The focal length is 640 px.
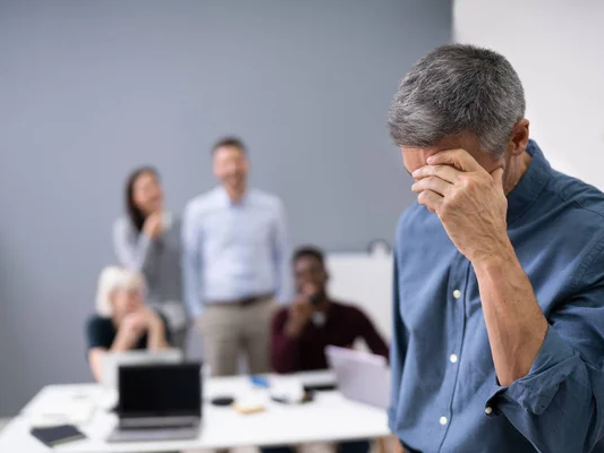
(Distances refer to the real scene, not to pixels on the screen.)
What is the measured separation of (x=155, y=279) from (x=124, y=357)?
1.20m

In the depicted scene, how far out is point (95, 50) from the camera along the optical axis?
4393mm

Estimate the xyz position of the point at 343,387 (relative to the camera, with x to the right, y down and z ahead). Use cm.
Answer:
(17, 64, 253)

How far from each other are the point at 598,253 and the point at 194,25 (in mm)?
4028

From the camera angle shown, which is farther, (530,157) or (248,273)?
(248,273)

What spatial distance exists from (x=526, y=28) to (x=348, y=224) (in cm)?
274

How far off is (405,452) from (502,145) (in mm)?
672

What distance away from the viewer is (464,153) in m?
0.86

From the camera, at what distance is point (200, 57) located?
450 centimetres

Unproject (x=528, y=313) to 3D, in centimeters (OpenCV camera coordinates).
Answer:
(30, 12, 84)

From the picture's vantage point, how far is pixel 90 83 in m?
4.41

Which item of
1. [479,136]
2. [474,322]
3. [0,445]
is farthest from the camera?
[0,445]

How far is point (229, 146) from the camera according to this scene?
376cm

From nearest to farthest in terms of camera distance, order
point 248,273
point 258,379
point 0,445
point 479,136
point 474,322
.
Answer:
point 479,136, point 474,322, point 0,445, point 258,379, point 248,273

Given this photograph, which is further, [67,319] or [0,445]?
[67,319]

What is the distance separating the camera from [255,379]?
2790 millimetres

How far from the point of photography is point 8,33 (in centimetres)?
431

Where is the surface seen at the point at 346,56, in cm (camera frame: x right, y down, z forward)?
(32, -124, 463)

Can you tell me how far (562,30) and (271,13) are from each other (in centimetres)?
267

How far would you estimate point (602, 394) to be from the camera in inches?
33.4

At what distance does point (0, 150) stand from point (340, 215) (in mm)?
2375

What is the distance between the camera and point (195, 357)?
445cm

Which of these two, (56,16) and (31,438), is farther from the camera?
(56,16)
